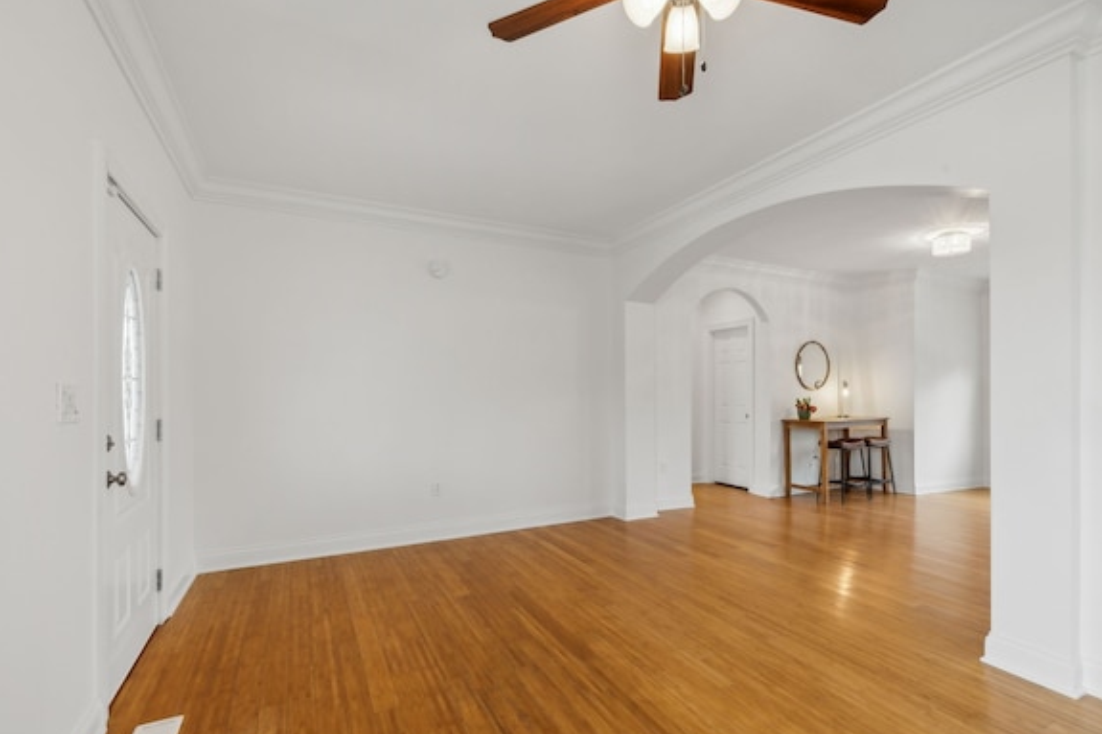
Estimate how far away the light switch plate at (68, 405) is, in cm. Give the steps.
Endpoints: (66, 383), (68, 423)
Actual span: about 12.9 cm
Span in the image = sqrt((68 - 66)^2 + (423 - 383)^2) = 40 px
Focal length: about 540 px
Distance from the camera = focal length * actual span / span in the image = 540 * 12.9 / 40 = 174.2 cm
